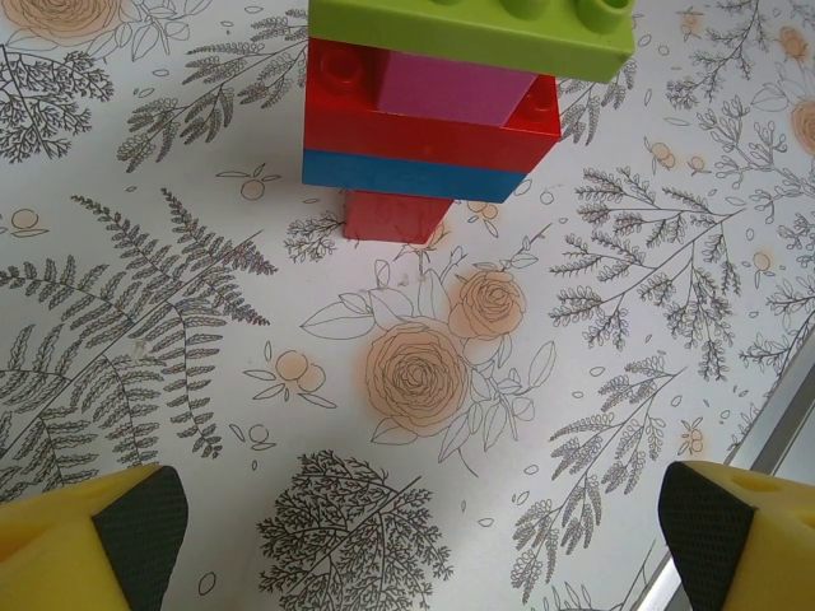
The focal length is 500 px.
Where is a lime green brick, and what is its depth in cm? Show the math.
Position in the image: (576, 38)
Edge pixels: (339, 40), (633, 40)
Size in the image = 633 - 339 = 294 px
Physical size ~ 5.8 cm
Distance = focal length * physical size / size in the image = 500 * 5.8 / 294 = 9.9 cm
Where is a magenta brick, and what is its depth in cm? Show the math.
Position in the image: (431, 88)
Edge pixels: (379, 80), (519, 101)
Size in the image = sqrt((519 - 379)**2 + (101 - 80)**2) = 142 px
Physical size ~ 3.2 cm
Distance = focal length * physical size / size in the image = 500 * 3.2 / 142 = 11.3 cm
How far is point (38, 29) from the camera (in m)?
0.180
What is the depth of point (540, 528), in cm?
17.5
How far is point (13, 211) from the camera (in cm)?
16.2
